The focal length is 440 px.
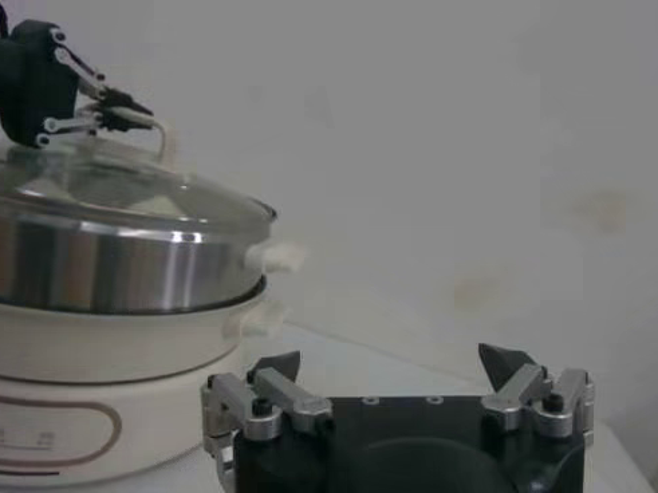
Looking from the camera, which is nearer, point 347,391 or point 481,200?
point 347,391

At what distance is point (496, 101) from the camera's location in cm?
63.4

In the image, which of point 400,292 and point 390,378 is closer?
point 390,378

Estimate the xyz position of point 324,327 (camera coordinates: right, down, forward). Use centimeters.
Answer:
(-0.5, 13.8, 75.3)

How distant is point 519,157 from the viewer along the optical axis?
0.64m

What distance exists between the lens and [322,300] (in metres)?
0.75

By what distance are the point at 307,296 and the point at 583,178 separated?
1.543 ft

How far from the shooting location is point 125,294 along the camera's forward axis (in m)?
0.32

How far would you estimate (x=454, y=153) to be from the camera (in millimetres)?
662

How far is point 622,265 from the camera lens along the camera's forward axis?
24.22 inches

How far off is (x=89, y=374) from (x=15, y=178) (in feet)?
0.48

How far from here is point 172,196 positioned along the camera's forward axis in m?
0.38

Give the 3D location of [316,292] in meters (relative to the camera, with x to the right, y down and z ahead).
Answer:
(-0.018, 0.078, 0.752)

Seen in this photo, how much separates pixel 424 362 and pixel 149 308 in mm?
500

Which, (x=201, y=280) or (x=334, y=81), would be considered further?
(x=334, y=81)

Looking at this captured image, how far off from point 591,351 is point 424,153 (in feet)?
1.32

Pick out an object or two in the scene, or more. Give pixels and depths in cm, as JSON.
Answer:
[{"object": "cover", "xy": [141, 194], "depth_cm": 35.7}]

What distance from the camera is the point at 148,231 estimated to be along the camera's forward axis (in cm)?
32.1
